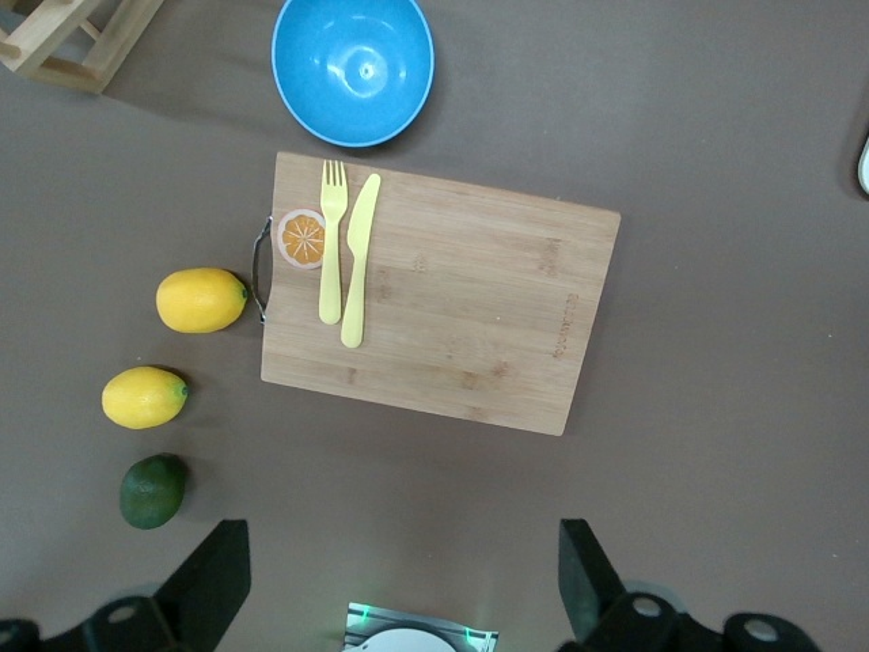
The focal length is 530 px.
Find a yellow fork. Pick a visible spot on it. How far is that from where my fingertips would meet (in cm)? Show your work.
Where the fingertips would meet: pixel (405, 530), depth ~ 16.4 cm
Yellow fork: pixel (330, 245), depth ~ 50.8 cm
Forward = object depth - fingertip depth = 50.8 - 16.4 = 34.4 cm
Right of the fingertips ~ -9.4 cm
Down from the fingertips ~ -14.6 cm
Distance = sqrt(forward**2 + right**2 + down**2) = sqrt(34.4**2 + (-9.4)**2 + (-14.6)**2) = 38.5 cm
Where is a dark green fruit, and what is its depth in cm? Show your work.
Location: (152, 491)
Edge pixels: (154, 455), (154, 527)
Size in the image = 527 - 455 = 72 px
Real size ~ 7.7 cm
Distance = focal length * real size / size in the image = 530 * 7.7 / 72 = 56.7 cm
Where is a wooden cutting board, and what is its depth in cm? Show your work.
Location: (448, 313)
Edge pixels: (272, 265), (592, 325)
Size in the image = sqrt((592 - 272)**2 + (325 - 265)**2) = 326 px
Real size ~ 32.4 cm
Distance = focal length * real size / size in the image = 530 * 32.4 / 326 = 52.7 cm
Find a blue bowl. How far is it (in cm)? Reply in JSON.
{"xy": [353, 68], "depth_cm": 46.8}
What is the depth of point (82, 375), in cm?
58.1
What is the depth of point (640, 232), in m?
0.506
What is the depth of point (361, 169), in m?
0.491
